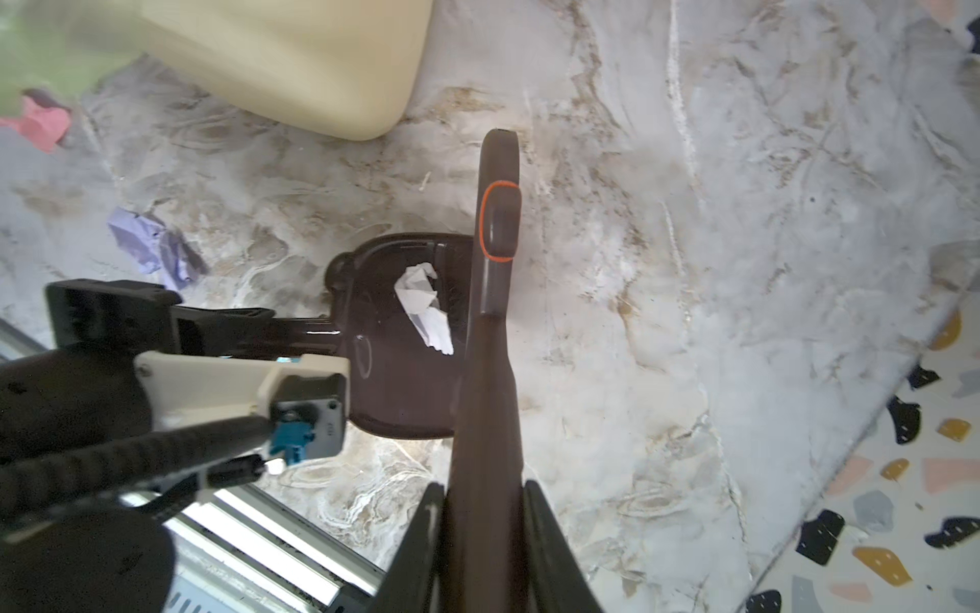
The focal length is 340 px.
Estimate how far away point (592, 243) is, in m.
0.320
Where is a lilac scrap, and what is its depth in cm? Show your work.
Location: (158, 250)
Endpoints: (109, 218), (195, 280)
Size in pixels = √((195 - 109)² + (280 - 218)²) = 106 px
Physical size ≈ 8.7 cm
Depth = focal length · physical size / size in pixels = 340 · 8.7 / 106 = 27.9 cm
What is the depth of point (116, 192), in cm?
29.8
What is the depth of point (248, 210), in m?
0.304
